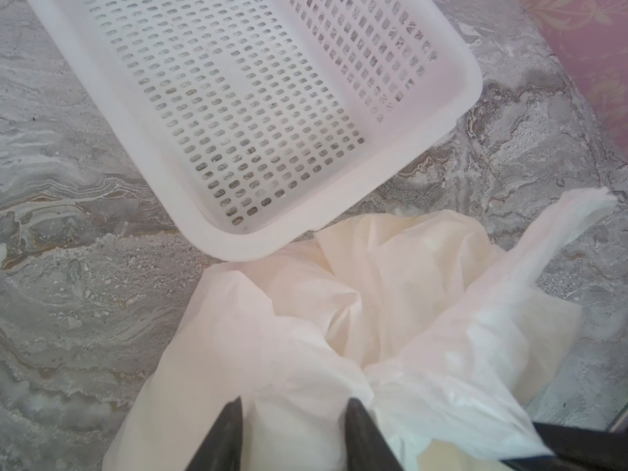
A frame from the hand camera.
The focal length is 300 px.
Question: A puck slides from the marble seen at <19, 336> horizontally toward the right border of the image. Will it go over the image's central vertical line?
Answer: yes

Question: Turning the picture 90 degrees clockwise into portrait, which half would hold the marble seen at <19, 336>, the top or bottom?
Answer: top

